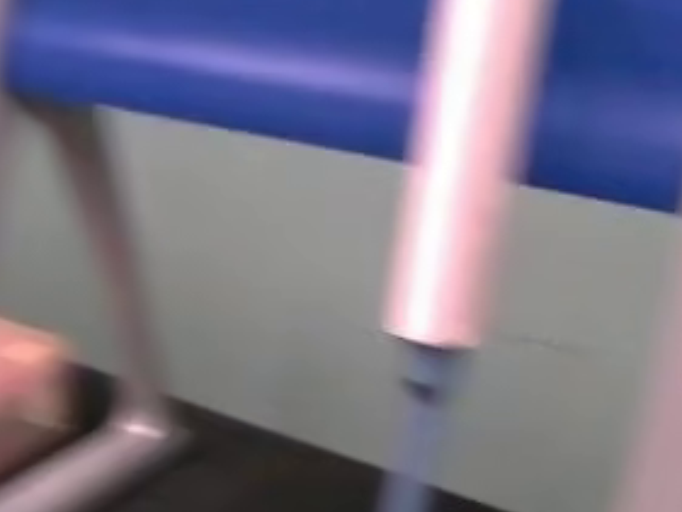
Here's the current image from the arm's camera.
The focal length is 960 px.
Tell me the distance from the viewpoint to point x=161, y=158. Report lengths in inches.
Approximately 35 in
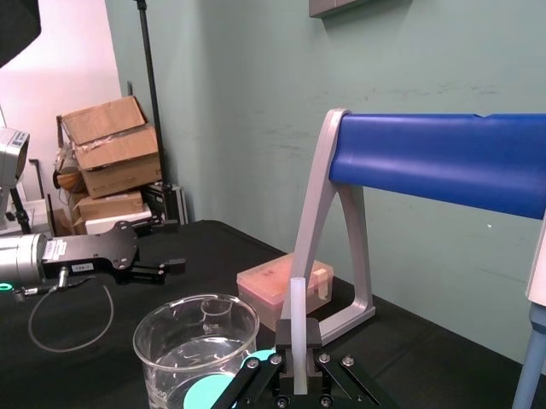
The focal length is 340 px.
Tell me the distance from the viewpoint to point x=301, y=227. Report lengths in inches.
Approximately 14 in
